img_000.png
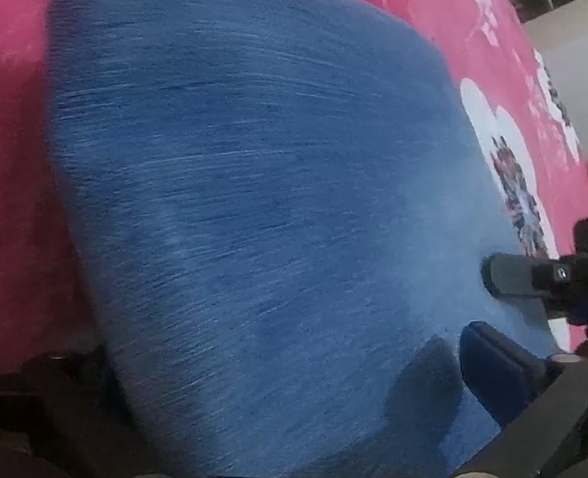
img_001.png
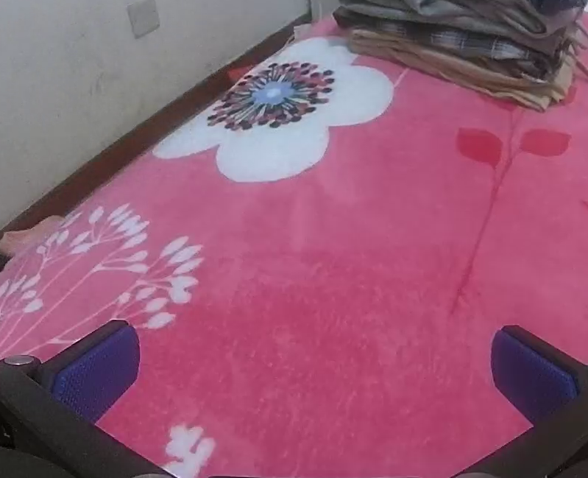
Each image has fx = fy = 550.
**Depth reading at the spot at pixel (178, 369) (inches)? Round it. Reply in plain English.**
The distance between the camera and the spot at pixel (178, 369) comes out to 13 inches.

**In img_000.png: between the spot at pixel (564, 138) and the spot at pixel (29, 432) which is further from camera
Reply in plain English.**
Of the spot at pixel (564, 138) and the spot at pixel (29, 432), the one sitting further away is the spot at pixel (564, 138).

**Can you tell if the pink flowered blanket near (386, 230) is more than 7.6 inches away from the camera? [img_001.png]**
yes

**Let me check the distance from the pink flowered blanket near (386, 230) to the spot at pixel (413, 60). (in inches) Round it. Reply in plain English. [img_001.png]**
A string stretched from the pink flowered blanket near (386, 230) to the spot at pixel (413, 60) would measure 10 inches.

